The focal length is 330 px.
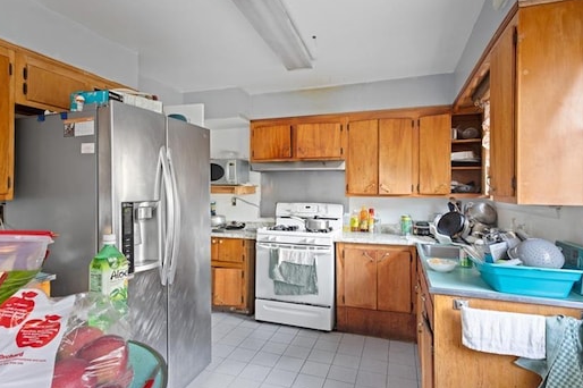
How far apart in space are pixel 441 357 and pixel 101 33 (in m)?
2.98

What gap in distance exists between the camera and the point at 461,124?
11.3ft

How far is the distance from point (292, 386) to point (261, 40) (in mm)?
2508

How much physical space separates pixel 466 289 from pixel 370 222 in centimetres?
207

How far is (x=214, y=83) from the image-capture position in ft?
11.6

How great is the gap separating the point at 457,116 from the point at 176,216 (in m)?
2.89

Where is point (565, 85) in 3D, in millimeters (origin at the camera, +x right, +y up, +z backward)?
(1142, 453, -1462)

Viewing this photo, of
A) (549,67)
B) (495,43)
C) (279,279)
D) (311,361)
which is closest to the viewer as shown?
(549,67)

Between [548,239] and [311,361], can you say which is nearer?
[548,239]

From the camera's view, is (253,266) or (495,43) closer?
(495,43)

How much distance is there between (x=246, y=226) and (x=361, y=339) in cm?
184

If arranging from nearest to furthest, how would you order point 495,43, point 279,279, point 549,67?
point 549,67 < point 495,43 < point 279,279

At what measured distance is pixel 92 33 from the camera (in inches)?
91.9

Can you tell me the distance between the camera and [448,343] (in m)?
1.59

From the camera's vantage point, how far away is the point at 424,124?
3347mm

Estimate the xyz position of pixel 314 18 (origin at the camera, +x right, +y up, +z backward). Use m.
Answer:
(0.15, 1.16, -2.22)

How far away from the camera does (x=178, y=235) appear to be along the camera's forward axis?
2028 millimetres

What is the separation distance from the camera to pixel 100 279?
144 centimetres

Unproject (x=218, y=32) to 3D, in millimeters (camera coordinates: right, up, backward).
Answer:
(-535, 1164, -2364)

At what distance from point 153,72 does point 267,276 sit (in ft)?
7.58

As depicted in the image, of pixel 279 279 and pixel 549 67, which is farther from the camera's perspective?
pixel 279 279

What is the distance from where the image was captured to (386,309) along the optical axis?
3071 mm

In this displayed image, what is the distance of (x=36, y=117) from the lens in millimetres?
1777
